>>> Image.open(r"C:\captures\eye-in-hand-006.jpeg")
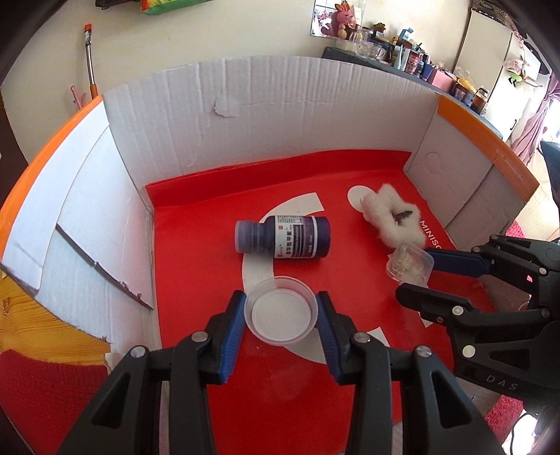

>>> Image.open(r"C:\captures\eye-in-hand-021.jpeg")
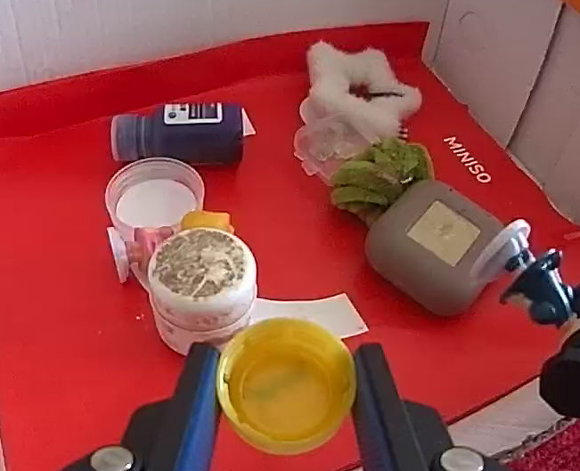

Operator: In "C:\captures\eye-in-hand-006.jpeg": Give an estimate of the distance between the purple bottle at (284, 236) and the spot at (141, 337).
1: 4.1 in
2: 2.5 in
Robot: 1: 4.1 in
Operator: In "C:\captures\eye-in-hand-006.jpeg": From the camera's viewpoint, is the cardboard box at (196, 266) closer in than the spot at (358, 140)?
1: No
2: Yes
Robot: 2: Yes
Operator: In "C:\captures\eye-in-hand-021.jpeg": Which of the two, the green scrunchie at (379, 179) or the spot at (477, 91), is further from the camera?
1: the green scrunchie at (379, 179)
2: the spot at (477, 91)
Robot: 2: the spot at (477, 91)
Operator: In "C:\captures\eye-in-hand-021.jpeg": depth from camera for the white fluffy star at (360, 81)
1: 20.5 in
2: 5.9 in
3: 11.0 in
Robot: 3: 11.0 in
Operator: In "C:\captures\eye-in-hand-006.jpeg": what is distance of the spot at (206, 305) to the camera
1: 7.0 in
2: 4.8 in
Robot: 2: 4.8 in
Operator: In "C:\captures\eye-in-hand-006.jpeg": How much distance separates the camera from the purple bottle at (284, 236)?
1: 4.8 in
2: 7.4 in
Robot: 1: 4.8 in
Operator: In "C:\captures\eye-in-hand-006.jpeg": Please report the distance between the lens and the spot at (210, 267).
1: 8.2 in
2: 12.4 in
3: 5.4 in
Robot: 3: 5.4 in
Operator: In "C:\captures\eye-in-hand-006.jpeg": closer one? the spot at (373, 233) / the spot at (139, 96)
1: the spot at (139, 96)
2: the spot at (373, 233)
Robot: 1: the spot at (139, 96)
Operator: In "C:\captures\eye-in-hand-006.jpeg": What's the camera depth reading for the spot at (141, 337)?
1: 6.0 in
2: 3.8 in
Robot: 2: 3.8 in
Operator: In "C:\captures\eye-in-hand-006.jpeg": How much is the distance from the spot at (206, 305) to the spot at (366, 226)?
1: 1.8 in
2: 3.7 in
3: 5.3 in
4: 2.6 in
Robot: 3: 5.3 in
